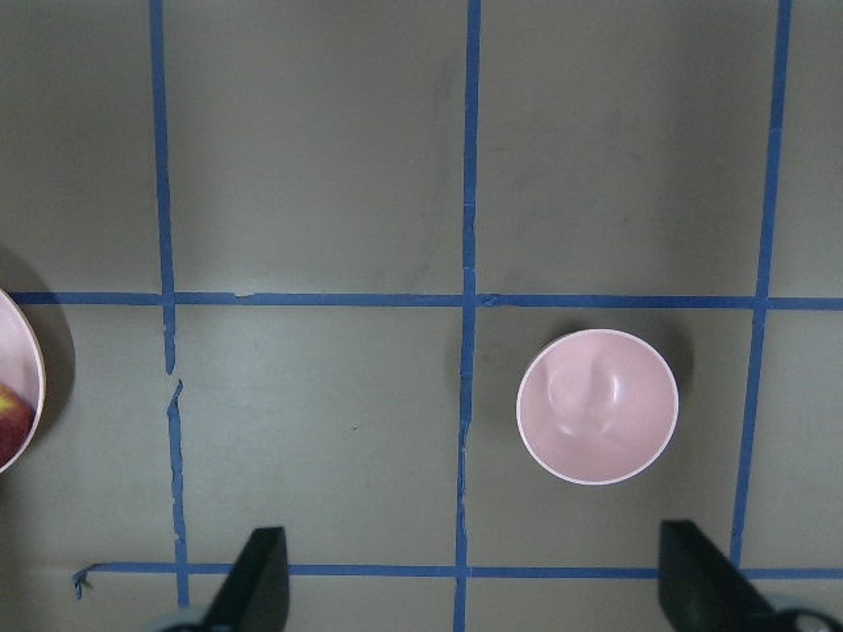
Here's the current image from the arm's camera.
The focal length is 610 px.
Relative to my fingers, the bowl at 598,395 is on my right.
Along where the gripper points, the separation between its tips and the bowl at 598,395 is 343 mm.
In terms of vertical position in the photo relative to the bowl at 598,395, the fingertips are further down.
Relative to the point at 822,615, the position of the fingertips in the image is higher.
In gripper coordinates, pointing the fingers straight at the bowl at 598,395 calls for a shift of 129 mm to the right and 42 mm down.
